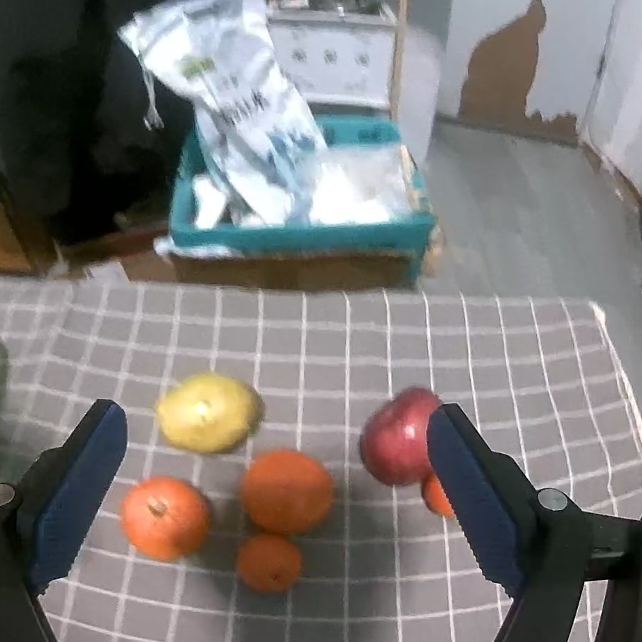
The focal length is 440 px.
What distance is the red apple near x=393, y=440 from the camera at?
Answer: 29 centimetres
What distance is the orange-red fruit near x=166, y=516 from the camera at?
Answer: 25 centimetres
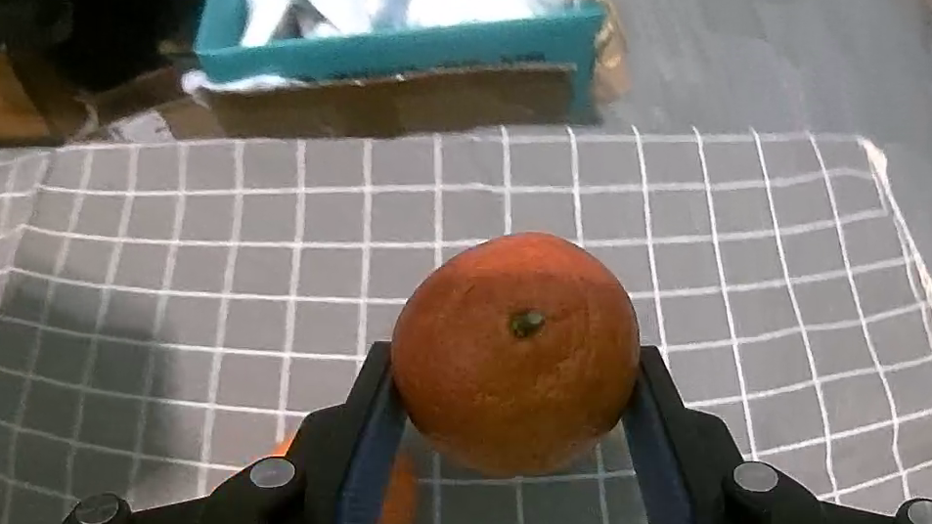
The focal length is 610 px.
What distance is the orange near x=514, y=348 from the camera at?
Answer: 9 centimetres
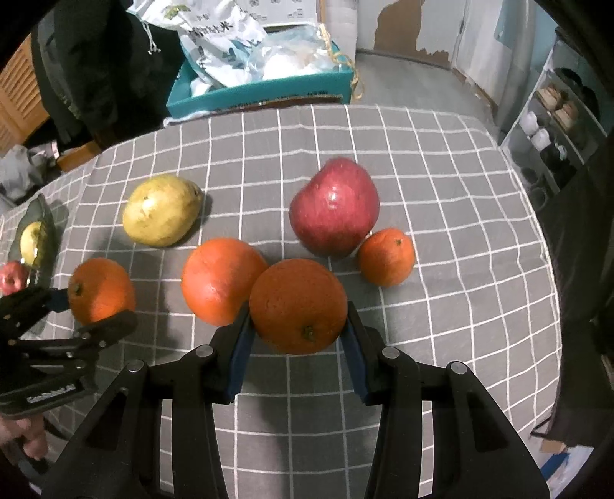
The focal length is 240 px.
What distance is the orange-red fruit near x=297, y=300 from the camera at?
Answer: 9 centimetres
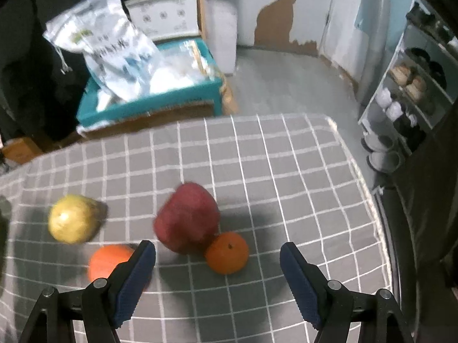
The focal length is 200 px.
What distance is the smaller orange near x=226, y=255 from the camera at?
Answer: 18 centimetres
